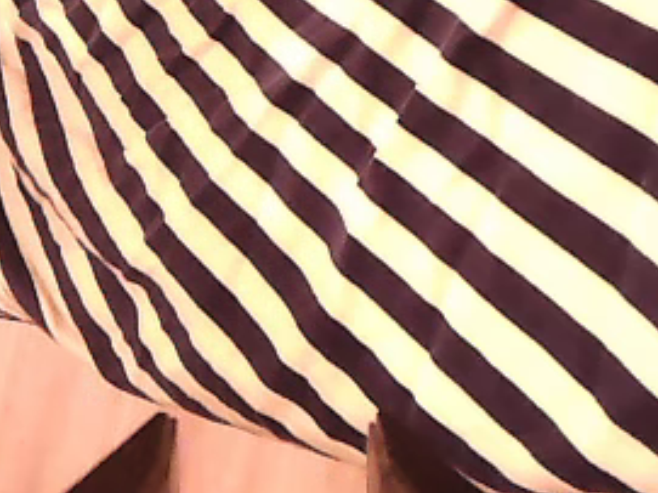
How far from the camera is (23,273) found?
1.389 feet

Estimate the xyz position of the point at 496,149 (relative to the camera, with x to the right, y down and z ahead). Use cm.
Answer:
(4.2, -2.4, 28.0)

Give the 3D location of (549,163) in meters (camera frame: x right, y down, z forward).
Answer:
(0.053, -0.020, 0.268)

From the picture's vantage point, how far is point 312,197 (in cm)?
32.0

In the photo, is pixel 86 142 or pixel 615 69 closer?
pixel 615 69

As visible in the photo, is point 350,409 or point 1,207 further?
point 1,207

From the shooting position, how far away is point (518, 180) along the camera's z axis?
27.3 centimetres

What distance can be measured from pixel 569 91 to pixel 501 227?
3.6cm

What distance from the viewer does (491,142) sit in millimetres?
281

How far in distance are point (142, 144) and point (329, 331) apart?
0.119 metres

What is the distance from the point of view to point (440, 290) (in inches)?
11.11

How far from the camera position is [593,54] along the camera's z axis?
0.265m

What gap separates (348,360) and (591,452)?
0.076m

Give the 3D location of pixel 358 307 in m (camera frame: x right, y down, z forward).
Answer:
(0.008, 0.016, 0.300)

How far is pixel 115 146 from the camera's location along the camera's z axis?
1.300ft

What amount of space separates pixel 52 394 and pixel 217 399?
144.5 cm

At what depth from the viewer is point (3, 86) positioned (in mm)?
463

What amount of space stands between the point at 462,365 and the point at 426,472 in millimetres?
161

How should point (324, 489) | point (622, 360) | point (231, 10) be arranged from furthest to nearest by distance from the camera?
point (324, 489)
point (231, 10)
point (622, 360)

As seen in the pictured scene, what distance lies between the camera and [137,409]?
1.563 m

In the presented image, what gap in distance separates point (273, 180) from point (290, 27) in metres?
0.050

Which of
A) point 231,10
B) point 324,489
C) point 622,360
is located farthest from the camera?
point 324,489

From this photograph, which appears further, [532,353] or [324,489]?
[324,489]
